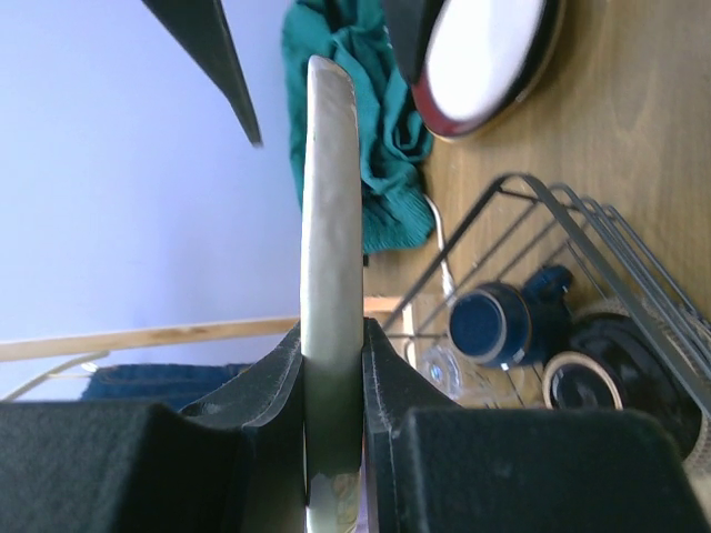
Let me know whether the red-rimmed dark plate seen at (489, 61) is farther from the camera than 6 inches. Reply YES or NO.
YES.
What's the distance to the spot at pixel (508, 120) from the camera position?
15.6 inches.
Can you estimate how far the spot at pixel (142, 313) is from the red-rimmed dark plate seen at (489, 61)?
21.7 inches.
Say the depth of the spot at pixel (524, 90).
13.5 inches.
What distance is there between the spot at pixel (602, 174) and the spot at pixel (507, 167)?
3.8 inches.
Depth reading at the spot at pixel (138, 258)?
24.2 inches.
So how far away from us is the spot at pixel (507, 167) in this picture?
15.8 inches.
